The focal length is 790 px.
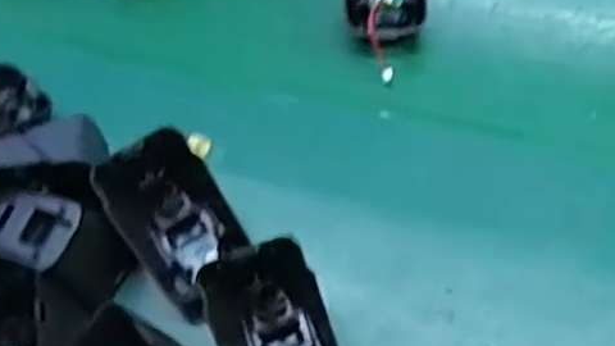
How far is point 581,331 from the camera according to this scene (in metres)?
0.315

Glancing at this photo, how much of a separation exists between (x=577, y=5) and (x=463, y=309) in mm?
187

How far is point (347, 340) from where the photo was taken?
33.5 cm

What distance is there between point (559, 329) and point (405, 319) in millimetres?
66

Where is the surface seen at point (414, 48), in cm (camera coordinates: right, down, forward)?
(5.7, -6.4, 41.9)

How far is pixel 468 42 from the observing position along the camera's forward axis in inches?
16.33

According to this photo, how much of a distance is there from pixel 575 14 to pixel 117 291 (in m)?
0.269

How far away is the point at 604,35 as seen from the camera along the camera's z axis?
408 millimetres

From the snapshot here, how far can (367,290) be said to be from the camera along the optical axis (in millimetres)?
345

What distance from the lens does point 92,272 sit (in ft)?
1.148

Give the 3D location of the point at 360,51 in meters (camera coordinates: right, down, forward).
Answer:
(0.029, -0.062, 0.423)

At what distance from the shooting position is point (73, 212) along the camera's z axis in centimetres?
33.9

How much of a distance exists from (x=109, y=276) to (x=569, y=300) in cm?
20.0

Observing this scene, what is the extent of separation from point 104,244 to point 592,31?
0.265m

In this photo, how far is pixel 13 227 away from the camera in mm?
347

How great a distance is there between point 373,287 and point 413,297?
1.8 cm

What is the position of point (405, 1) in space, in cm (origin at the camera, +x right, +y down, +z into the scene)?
(5.2, -8.8, 42.0)

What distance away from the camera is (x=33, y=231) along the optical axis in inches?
13.57
